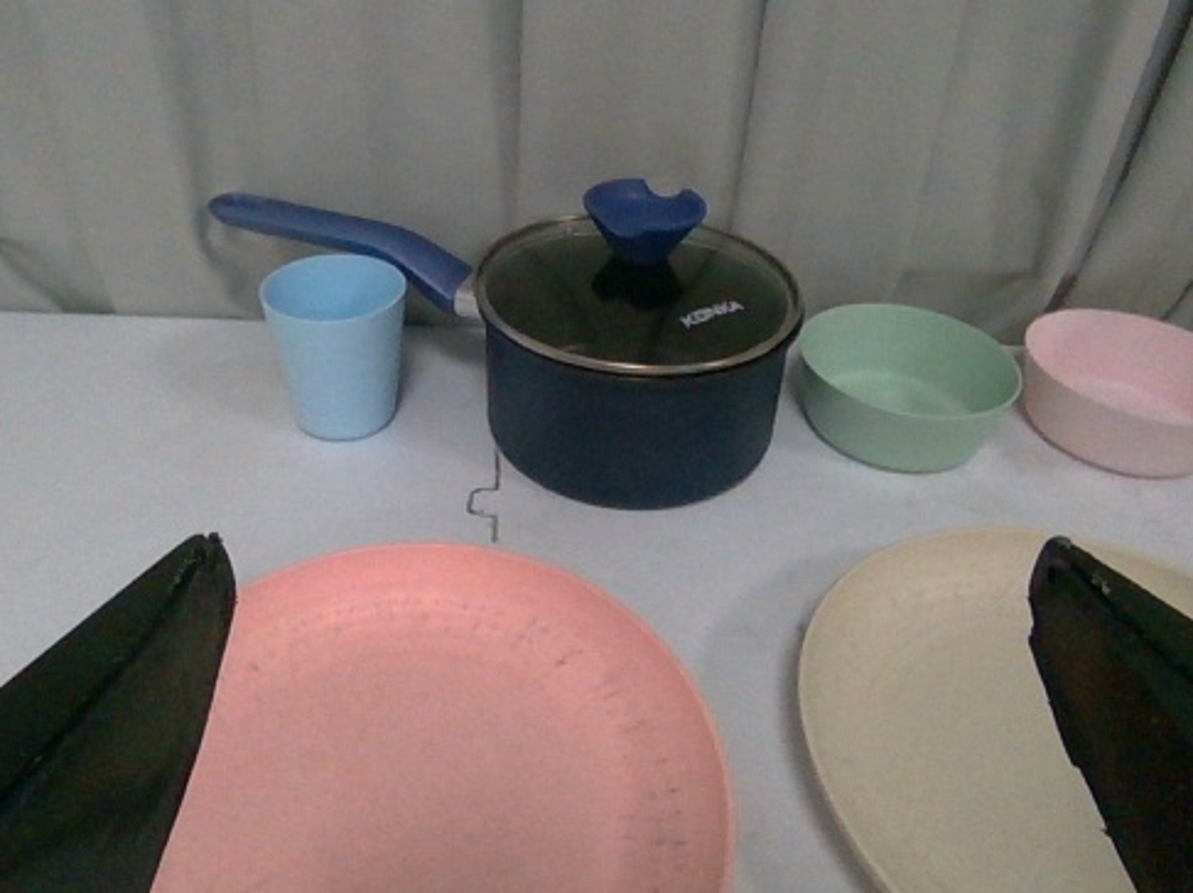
A hand reaching in from which edge of the photo is less likely to knock the cream-beige plate at (x=907, y=617), left or right?
[A] right [B] left
B
Sliding the light blue cup at (x=352, y=329) straight sideways out of the frame, which way is the shorter trip, left or right?
[A] left [B] right
A
If I pad the canvas so the cream-beige plate at (x=907, y=617) ends up centred, which side needs no padding, left or right?
[A] left [B] right
A
